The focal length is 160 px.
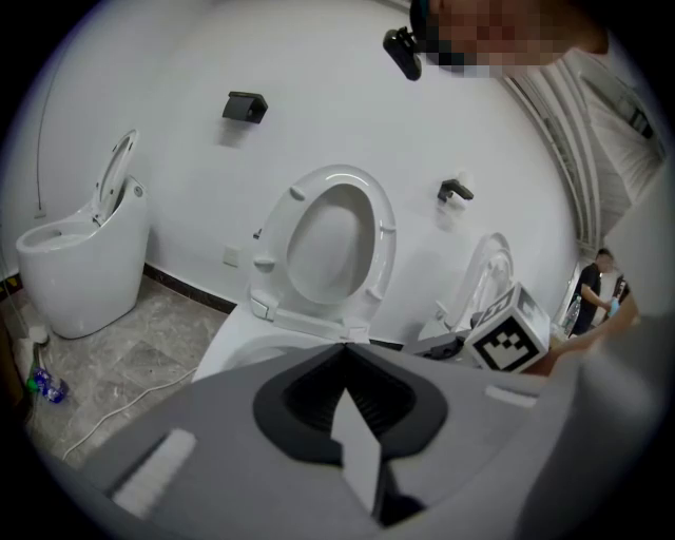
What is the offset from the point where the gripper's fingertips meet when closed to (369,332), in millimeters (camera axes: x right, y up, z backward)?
(175, -338, -808)

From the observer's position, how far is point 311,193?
0.371 meters

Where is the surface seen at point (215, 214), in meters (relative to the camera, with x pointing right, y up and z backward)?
(-0.603, 0.263, -0.638)

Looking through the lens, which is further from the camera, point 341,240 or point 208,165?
point 208,165

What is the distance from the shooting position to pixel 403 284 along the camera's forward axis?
0.848m

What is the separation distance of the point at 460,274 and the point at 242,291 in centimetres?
130.4

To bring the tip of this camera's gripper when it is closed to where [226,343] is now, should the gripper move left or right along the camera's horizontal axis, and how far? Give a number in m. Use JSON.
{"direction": "left", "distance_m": 0.230}

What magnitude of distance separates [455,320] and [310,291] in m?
0.645

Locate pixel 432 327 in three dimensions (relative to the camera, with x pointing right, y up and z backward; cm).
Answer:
(48.6, -30.8, -73.0)

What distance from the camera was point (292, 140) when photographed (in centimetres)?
58.2

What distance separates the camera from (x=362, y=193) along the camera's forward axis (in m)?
0.396

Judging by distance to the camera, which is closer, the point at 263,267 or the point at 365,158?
the point at 263,267

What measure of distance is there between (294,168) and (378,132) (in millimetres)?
428

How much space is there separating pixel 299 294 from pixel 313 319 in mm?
77

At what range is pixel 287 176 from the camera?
629 mm

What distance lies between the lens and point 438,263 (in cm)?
83.7

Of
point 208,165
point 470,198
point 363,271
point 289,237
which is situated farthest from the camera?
point 470,198

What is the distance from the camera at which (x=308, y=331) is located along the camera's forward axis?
383 millimetres

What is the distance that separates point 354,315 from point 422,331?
61.3 cm

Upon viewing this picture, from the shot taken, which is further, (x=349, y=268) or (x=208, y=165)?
(x=208, y=165)

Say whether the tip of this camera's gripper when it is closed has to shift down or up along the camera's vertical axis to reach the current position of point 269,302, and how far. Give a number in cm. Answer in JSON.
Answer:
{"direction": "down", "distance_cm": 2.9}

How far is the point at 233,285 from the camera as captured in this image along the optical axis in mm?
747

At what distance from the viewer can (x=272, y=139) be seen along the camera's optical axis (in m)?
0.569

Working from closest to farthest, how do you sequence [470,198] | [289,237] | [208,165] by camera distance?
[289,237] < [208,165] < [470,198]

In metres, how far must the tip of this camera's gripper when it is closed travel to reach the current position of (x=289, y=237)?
0.303

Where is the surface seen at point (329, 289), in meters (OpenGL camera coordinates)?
(-0.028, -0.060, -0.446)

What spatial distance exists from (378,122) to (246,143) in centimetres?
62.5
